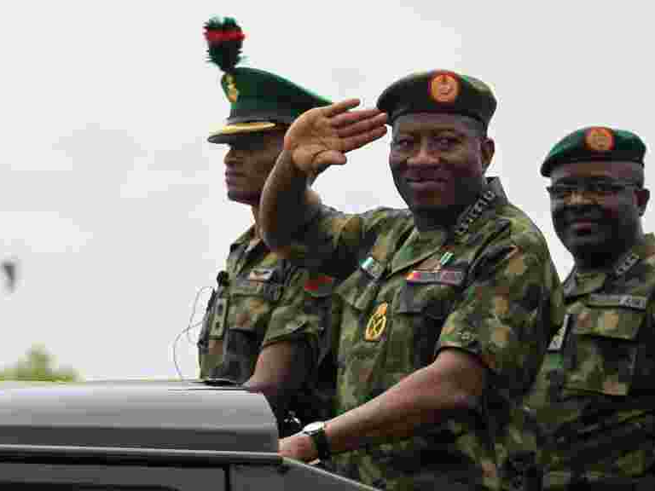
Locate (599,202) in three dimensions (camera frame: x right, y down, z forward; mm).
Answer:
(1110, -175, 13740)

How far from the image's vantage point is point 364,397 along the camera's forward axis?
34.1 ft

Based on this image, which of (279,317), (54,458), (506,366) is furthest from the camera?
(279,317)

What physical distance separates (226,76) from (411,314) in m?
3.94

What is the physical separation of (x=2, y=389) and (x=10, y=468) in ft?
2.17

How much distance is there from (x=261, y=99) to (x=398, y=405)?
4.61 m

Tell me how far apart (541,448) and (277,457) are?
7326 millimetres

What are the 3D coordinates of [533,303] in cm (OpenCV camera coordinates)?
(61, 17, 1004)

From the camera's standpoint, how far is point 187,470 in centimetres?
557

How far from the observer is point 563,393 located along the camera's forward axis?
42.7 ft

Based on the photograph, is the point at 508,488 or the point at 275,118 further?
the point at 275,118

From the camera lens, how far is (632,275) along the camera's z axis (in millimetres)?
13388

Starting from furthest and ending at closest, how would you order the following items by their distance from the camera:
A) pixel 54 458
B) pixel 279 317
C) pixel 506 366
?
pixel 279 317
pixel 506 366
pixel 54 458

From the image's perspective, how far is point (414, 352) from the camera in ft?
33.7

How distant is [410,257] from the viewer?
10.9m

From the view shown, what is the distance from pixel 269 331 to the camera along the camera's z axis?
12276mm

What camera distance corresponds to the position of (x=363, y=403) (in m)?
10.4

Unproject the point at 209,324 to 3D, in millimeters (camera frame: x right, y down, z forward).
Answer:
(-467, 312, 13357)

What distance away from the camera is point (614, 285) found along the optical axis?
1345 cm

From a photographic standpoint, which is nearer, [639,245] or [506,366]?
[506,366]

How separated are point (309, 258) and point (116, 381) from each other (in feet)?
17.0

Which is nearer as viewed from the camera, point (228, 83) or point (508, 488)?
point (508, 488)

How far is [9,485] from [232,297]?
302 inches
